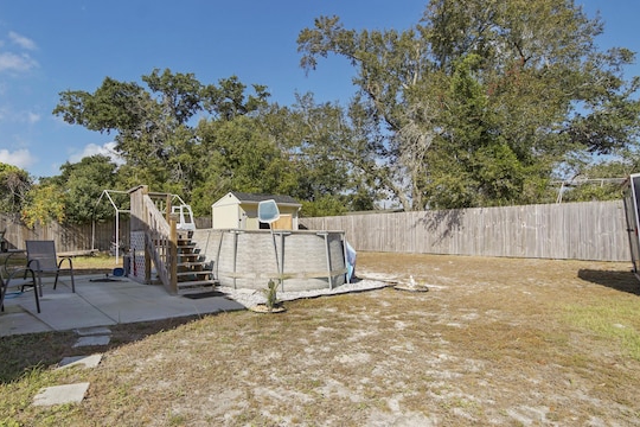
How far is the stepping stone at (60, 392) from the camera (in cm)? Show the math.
Endpoints: (32, 398), (87, 391)
Actual size ≈ 36.7 cm
Apparent size = √((87 − 32)² + (398 − 391)²) = 55 px
Focal length ≈ 370 px
Distance from the camera = focal length × actual size / apparent size = 370 × 36.7 / 55 = 246.9 cm
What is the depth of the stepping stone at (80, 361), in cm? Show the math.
Endpoints: (58, 364), (101, 360)
Actual size ≈ 36.7 cm
Apparent size = √((101 − 58)² + (364 − 360)²) = 43 px
Distance from the camera = focal length × actual size / apparent size = 370 × 36.7 / 43 = 315.8 cm
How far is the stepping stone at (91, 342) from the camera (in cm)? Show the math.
Endpoints: (75, 342), (110, 340)
Actual size ≈ 34.9 cm
Apparent size = √((110 − 75)² + (342 − 340)²) = 35 px
Distance from the camera = focal length × actual size / apparent size = 370 × 34.9 / 35 = 368.9 cm
